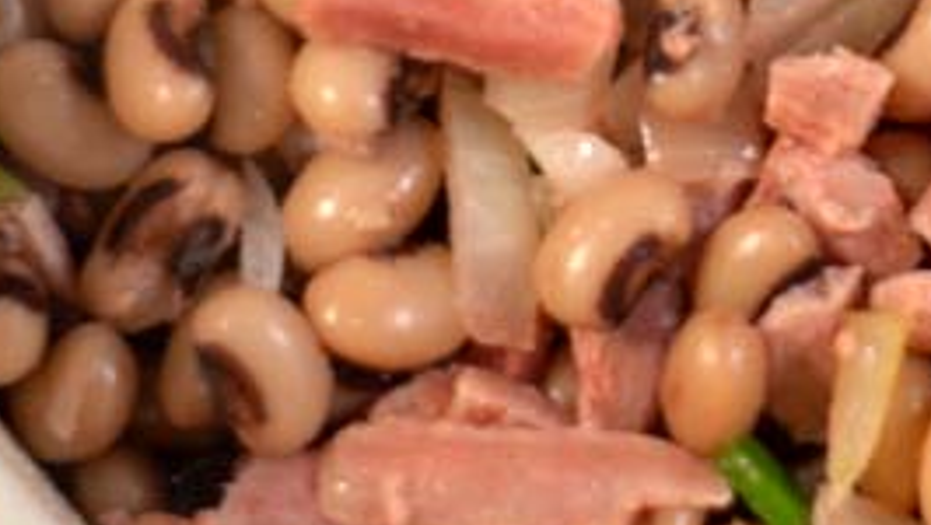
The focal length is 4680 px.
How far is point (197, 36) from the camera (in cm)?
38.5
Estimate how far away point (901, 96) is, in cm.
39.0
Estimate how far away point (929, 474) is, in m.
0.375
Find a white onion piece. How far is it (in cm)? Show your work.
Pixel: (488, 218)
Edge pixels: (463, 75), (505, 341)
Apparent size = √((505 − 463)² + (341 − 75)²) = 269 px
True size ≈ 2.2 cm
Depth = focal length × true size ÷ apparent size = 4680 × 2.2 ÷ 269 = 38.3 cm
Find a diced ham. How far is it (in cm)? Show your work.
Pixel: (505, 484)
Edge pixels: (320, 481), (722, 488)
Apparent size = √((722 − 320)² + (488 − 481)²) = 402 px
True size ≈ 3.2 cm
Depth = focal length × true size ÷ apparent size = 4680 × 3.2 ÷ 402 = 37.3 cm
